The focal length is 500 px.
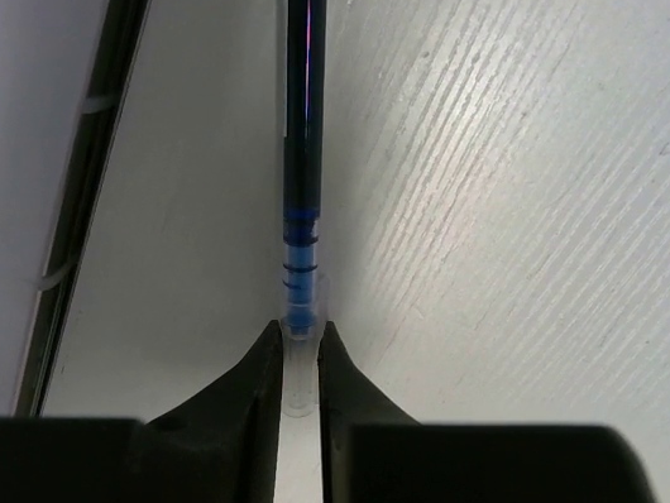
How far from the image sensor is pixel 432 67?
0.12 metres

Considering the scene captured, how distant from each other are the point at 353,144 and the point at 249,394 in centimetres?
6.9

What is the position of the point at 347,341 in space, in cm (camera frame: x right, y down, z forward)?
(0.4, 2.8, 15.1)

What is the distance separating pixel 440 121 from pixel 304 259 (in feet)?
0.16

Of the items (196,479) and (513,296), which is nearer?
(196,479)

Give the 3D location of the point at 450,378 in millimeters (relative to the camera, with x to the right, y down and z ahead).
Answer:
(37, 41, 157)

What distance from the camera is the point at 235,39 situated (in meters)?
0.12

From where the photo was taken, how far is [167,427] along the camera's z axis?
7.1 centimetres

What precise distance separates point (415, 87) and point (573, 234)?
61mm

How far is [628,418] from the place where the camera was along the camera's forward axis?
0.17 meters

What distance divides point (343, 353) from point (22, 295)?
0.10 m

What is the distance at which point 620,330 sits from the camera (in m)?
0.15

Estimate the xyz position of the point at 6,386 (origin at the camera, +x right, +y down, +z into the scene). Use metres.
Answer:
(-0.104, 0.042, 0.151)

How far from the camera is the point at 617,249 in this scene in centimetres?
14.1

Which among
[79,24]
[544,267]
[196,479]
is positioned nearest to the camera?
[196,479]

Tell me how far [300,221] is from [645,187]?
93mm

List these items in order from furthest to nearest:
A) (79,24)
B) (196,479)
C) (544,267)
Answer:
(544,267), (79,24), (196,479)

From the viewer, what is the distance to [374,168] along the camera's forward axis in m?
0.13

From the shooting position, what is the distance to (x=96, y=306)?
143 mm

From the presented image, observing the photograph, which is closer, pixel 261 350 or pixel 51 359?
pixel 261 350

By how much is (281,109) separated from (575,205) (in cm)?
8.3

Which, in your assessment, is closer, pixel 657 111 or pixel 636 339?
pixel 657 111

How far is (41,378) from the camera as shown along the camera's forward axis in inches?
5.99
